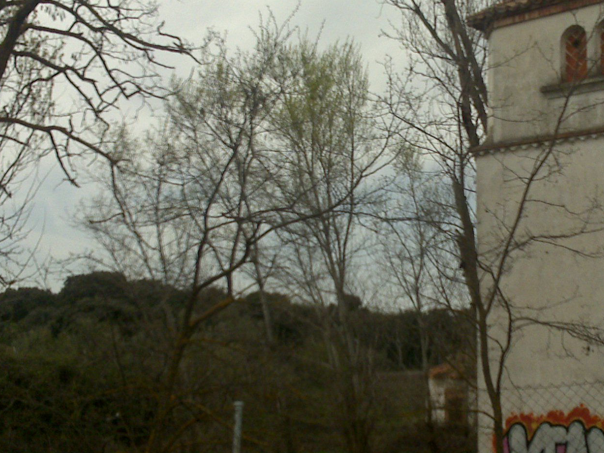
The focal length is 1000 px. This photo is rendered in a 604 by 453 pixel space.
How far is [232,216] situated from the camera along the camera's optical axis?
9.09 m

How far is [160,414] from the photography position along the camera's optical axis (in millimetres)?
8625

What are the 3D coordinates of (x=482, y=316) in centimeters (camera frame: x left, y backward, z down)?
(-226, -1241, 112)

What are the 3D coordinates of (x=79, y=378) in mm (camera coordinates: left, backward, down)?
(5370, -24369, 3693)

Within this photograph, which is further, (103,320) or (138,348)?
(103,320)

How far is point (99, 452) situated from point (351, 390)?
12293 mm

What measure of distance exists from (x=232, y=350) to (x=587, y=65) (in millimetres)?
11054

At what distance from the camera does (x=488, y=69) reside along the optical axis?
14.2 metres

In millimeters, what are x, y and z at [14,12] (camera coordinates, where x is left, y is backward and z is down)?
(3020, -10648, -2249)

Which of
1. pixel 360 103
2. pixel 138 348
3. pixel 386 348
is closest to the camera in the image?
pixel 138 348

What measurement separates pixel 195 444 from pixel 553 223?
5.79 meters

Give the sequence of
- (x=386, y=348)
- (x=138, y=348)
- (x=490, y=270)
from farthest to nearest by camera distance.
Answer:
(x=386, y=348) → (x=138, y=348) → (x=490, y=270)

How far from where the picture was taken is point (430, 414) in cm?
2928

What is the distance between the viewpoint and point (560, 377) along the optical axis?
41.8ft

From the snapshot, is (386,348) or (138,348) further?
(386,348)

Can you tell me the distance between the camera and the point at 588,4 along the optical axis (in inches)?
517

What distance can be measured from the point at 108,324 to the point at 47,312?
1014 cm

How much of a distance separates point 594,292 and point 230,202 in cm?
864

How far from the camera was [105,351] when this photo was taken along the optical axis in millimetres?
22405

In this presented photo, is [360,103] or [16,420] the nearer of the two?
[16,420]

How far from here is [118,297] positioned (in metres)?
26.9

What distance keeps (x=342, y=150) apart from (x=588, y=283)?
13409mm

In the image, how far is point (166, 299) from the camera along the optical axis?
2237 cm
